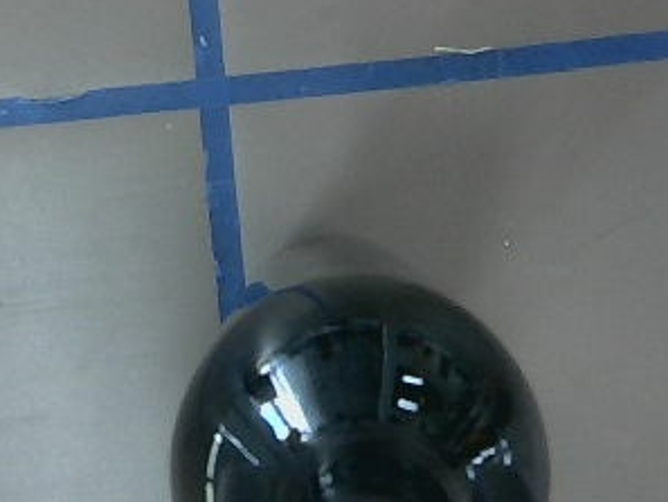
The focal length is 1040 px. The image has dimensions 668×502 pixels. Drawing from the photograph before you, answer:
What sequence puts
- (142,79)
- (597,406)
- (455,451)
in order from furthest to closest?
(597,406) → (142,79) → (455,451)

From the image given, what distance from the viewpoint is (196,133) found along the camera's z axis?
1.150 ft

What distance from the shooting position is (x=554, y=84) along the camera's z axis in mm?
356

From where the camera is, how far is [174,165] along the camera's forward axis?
13.84 inches

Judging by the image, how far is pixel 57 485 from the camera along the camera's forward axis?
367 mm

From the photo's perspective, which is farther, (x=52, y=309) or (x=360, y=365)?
(x=52, y=309)

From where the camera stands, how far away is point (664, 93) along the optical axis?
1.176 feet

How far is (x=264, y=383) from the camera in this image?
8.05 inches

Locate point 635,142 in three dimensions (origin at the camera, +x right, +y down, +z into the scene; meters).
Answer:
(0.104, -0.037, 0.361)

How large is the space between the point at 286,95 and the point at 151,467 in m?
0.137

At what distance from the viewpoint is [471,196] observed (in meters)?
0.360

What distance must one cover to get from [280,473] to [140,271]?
185 millimetres

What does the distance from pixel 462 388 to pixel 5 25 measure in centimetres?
21.8

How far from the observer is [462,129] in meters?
0.356

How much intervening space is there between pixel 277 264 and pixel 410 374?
164 millimetres

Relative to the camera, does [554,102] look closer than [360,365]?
No

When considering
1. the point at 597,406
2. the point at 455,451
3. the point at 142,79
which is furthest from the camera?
the point at 597,406

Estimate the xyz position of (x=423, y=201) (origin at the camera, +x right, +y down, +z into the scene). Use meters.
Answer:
(0.031, -0.017, 0.359)

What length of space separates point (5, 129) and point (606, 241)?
20.9cm

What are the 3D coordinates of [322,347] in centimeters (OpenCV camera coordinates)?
(-0.2, 1.9, 20.6)

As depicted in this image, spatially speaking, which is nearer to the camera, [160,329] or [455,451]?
[455,451]

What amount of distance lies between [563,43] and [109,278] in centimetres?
17.5

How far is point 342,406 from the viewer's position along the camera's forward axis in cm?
19.3
